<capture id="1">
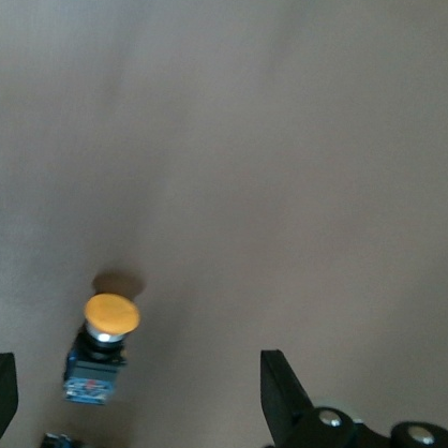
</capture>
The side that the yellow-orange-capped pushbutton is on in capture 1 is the left.
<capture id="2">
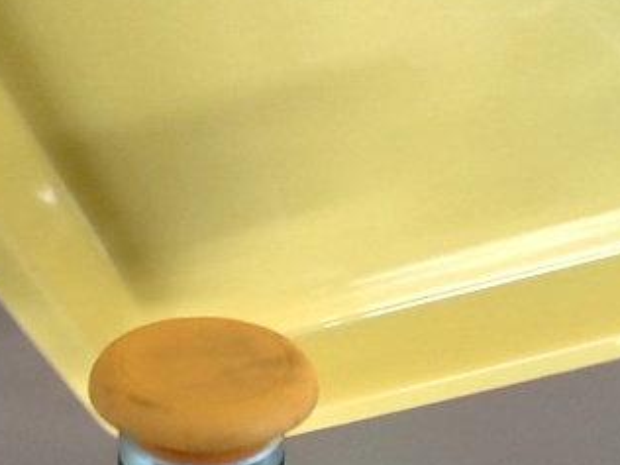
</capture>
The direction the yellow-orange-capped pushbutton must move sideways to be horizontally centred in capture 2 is right.
